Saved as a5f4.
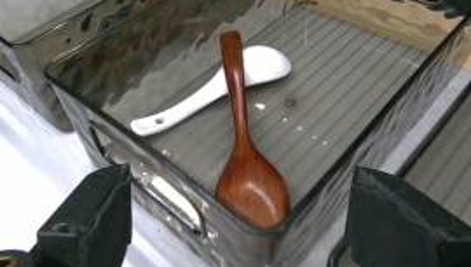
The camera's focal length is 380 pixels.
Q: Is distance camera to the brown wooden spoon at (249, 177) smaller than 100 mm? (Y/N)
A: N.
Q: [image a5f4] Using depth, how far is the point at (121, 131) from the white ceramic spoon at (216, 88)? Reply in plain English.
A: The segment joining the point at (121, 131) and the white ceramic spoon at (216, 88) has a length of 125 mm.
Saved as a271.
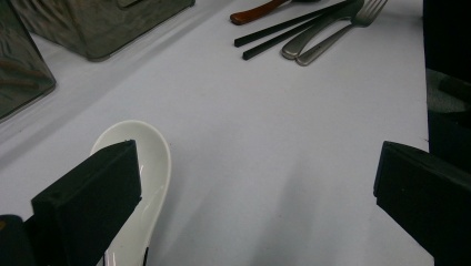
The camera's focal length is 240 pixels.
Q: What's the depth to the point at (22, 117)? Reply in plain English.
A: Relative to the camera, the point at (22, 117) sits at a depth of 158 mm.
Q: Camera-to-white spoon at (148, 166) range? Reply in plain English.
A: The white spoon at (148, 166) appears at a camera distance of 135 mm.
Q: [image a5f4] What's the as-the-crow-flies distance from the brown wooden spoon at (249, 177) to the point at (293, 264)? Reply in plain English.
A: The point at (293, 264) lies at a distance from the brown wooden spoon at (249, 177) of about 54 mm.
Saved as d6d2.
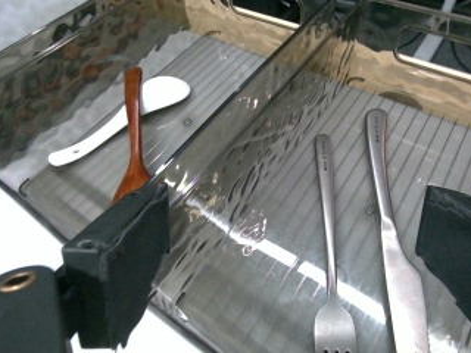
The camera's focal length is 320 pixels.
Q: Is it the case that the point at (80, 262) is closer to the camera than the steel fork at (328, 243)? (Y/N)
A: Y.
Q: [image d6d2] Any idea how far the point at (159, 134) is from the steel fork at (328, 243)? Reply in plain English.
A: A string stretched from the point at (159, 134) to the steel fork at (328, 243) would measure 170 mm.
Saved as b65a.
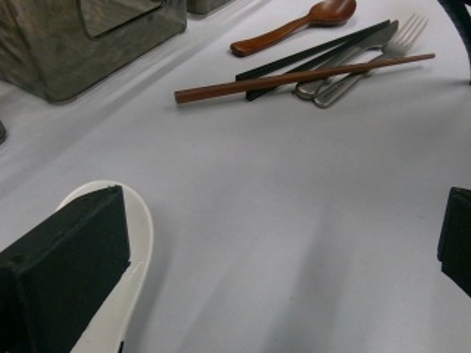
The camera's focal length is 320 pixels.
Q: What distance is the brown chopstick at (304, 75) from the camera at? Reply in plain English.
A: Measured from the camera, the brown chopstick at (304, 75) is 247 mm away.
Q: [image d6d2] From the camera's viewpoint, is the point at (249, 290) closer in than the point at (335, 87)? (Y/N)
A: Y.
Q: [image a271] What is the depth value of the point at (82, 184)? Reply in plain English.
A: The range from the camera to the point at (82, 184) is 57 mm.
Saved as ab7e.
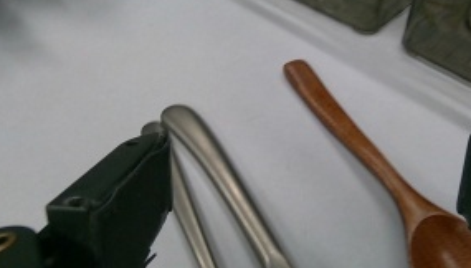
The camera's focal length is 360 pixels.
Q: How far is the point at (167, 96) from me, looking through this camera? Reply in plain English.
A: The distance from the camera to the point at (167, 96) is 221 mm.
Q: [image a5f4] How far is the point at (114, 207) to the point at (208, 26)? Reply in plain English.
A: A string stretched from the point at (114, 207) to the point at (208, 26) would measure 227 mm.
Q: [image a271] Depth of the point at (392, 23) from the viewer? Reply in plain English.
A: From where the picture was taken, the point at (392, 23) is about 310 mm away.
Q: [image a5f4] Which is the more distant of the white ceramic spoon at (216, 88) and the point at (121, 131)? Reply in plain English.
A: For the white ceramic spoon at (216, 88) versus the point at (121, 131), the deeper object is the white ceramic spoon at (216, 88).
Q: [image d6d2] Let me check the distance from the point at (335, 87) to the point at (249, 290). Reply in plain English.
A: Between the point at (335, 87) and the point at (249, 290), the distance is 186 mm.
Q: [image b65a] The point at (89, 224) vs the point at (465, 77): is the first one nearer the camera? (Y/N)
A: Y.
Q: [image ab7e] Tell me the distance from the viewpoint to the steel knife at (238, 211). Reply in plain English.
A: The depth of the steel knife at (238, 211) is 163 mm.
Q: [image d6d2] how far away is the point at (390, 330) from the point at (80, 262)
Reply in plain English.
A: Measured in 3D, the distance from the point at (80, 262) to the point at (390, 330) is 177 mm.
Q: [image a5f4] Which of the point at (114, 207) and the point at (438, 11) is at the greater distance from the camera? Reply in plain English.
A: Of the point at (114, 207) and the point at (438, 11), the more distant from the viewpoint is the point at (438, 11).
